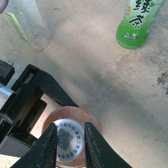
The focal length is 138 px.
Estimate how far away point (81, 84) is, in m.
0.308
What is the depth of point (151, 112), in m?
0.269
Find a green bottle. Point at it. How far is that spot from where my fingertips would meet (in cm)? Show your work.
Where the fingertips would meet: at (71, 129), depth: about 9.6 cm
Green bottle: at (135, 24), depth: about 25.2 cm
Forward = object depth - fingertip depth = 25.2 - 9.6 = 15.6 cm
Right of the fingertips: about 12.2 cm
Down from the fingertips: about -14.1 cm
Total distance = sqrt(forward^2 + right^2 + down^2) = sqrt(15.6^2 + 12.2^2 + (-14.1)^2) = 24.3 cm
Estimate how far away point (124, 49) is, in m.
0.323
